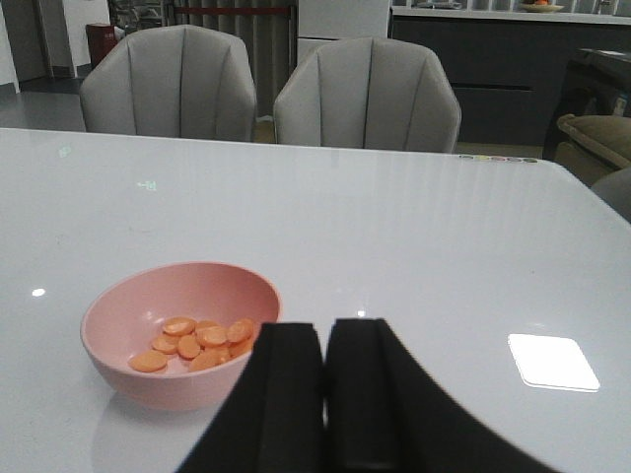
**Please report the distance between the lens and pixel column 492, row 229. Use m. A rough figure will do.**
Approximately 0.64 metres.

**Which of pixel column 318, row 260 and pixel column 433, row 218 is at the greater distance from the camera?**
Pixel column 433, row 218.

**Pixel column 460, row 316 — depth? Use m. A rough figure will do.**
Approximately 0.45 metres.

**When you look at this picture and think about how far things are from the camera, which would you say is nearer, pixel column 364, row 208 or pixel column 233, row 415?**
Pixel column 233, row 415.

**So how far away from us is pixel column 125, row 106 in this picture? Use m. A rough figure will do.**
Approximately 1.37 metres.

**need distance pixel column 364, row 208 to pixel column 460, row 316
Use m. A rough figure will do.**
Approximately 0.26 metres.

**What is the true 3D distance from pixel column 318, row 260 to pixel column 125, row 106? Use m. A rough figure will do.**
Approximately 1.06 metres.

